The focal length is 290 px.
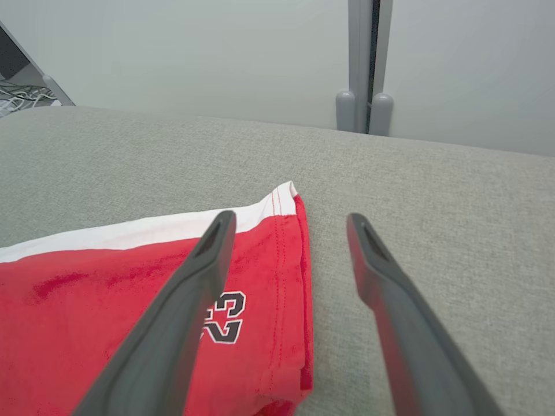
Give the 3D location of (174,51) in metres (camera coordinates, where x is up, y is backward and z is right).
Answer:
(0.346, -0.623, -0.225)

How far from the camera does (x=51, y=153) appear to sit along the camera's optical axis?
1.223ft

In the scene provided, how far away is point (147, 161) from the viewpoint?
12.52 inches

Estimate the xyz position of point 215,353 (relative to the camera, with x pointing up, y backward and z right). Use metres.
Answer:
(-0.084, -0.164, -0.035)

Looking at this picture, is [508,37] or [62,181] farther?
[508,37]

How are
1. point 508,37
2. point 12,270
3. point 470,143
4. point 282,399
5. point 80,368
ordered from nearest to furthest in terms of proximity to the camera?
1. point 282,399
2. point 80,368
3. point 12,270
4. point 508,37
5. point 470,143

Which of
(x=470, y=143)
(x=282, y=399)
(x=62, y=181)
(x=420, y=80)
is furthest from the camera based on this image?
(x=470, y=143)

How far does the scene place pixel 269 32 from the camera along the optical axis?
502mm

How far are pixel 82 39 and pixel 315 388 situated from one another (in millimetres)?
916

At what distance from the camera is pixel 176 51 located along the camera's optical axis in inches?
24.45

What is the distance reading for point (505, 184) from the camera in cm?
22.1

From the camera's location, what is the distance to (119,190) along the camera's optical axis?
0.292 metres

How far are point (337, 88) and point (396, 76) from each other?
0.109 m

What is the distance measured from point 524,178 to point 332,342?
0.213 meters

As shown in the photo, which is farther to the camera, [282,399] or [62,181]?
[62,181]

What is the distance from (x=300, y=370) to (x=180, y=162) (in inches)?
9.40

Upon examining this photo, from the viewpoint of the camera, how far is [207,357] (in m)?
0.162

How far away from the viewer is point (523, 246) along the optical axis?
18.3cm

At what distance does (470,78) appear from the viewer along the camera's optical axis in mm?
421

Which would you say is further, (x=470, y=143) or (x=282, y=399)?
(x=470, y=143)

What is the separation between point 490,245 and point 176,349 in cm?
21.2

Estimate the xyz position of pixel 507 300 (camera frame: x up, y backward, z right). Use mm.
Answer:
(-57, -163, 143)

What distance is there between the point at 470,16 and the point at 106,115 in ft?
1.784
